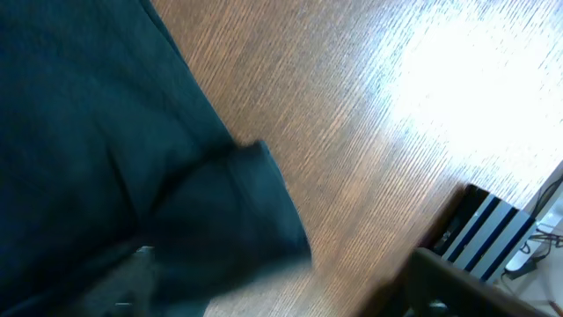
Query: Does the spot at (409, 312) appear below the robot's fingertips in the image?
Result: yes
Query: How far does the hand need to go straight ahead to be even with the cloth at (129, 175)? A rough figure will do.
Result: approx. 0.12 metres
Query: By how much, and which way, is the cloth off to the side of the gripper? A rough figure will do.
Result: 0.12 metres to the left
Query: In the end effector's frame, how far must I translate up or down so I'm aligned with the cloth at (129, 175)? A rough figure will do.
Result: 0.03 metres down
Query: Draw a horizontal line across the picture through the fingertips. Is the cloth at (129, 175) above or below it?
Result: above
